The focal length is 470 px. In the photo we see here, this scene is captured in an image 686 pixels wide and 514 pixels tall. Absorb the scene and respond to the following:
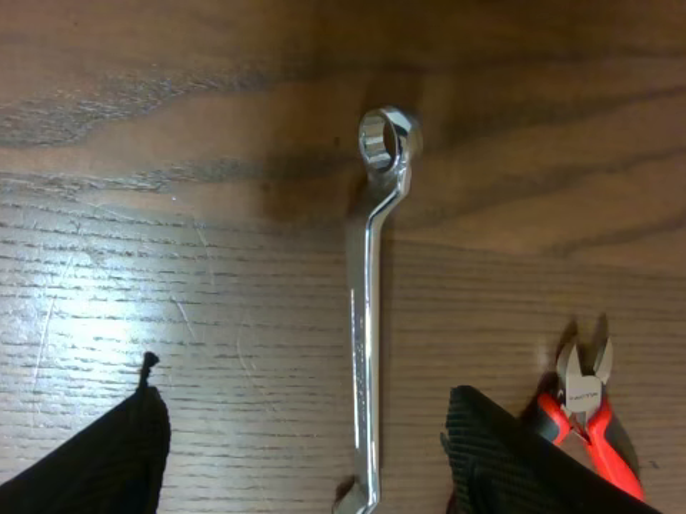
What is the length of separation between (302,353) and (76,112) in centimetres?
9.9

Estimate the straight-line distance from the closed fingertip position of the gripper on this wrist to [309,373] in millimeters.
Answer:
65

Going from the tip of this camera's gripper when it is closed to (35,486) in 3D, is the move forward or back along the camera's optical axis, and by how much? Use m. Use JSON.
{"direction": "back", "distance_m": 0.040}

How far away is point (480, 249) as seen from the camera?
15.2 cm

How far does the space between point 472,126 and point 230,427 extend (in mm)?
128

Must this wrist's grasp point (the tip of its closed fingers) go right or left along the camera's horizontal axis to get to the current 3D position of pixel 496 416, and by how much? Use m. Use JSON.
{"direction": "right", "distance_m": 0.034}

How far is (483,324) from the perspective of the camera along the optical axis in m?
0.163

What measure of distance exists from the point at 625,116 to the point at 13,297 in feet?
0.631

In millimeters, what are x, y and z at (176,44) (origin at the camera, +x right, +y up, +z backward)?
(-43, 55, -117)

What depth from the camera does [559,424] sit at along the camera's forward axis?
0.169 meters

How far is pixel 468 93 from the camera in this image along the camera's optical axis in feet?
0.439

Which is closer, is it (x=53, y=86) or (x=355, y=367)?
(x=53, y=86)

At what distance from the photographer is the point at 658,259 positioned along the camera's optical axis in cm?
16.3

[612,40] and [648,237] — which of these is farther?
[648,237]

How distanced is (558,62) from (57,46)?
135 millimetres

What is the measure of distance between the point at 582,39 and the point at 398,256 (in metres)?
0.079

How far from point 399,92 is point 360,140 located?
0.017 m

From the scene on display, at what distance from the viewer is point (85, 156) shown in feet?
0.403

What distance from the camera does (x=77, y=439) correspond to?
67mm

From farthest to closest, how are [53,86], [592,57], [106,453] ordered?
[592,57], [53,86], [106,453]

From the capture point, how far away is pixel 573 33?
5.22 inches

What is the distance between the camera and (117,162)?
12.5 cm

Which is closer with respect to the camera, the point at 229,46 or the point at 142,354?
the point at 229,46

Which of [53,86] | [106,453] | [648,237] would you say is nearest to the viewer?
[106,453]

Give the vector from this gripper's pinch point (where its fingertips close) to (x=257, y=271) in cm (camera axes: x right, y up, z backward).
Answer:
(-1.8, 3.0, -4.8)

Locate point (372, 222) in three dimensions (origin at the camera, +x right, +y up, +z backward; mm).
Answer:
(9, 11, -142)

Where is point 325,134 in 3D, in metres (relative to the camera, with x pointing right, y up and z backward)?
(-0.005, 0.035, -0.131)
